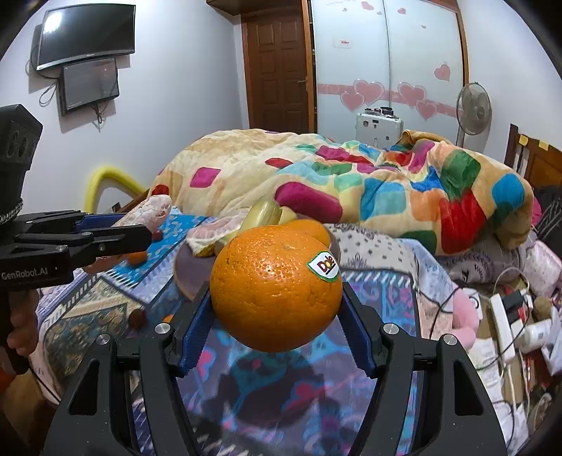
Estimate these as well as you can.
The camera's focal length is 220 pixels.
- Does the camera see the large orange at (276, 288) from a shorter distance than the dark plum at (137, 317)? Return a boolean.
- True
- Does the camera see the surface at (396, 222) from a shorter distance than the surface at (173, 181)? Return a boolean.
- True
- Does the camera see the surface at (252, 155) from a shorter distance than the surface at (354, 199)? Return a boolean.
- False
